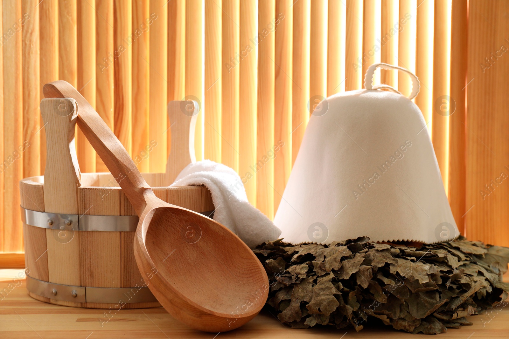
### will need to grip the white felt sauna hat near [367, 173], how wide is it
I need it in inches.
10.6 inches

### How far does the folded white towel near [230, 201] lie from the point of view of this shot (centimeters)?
89.0 centimeters

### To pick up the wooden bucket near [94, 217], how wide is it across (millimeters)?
250 millimeters

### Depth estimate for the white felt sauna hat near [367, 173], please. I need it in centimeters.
91.8 centimeters

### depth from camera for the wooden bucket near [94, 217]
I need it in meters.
0.827 meters

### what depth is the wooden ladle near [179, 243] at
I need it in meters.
0.834 meters

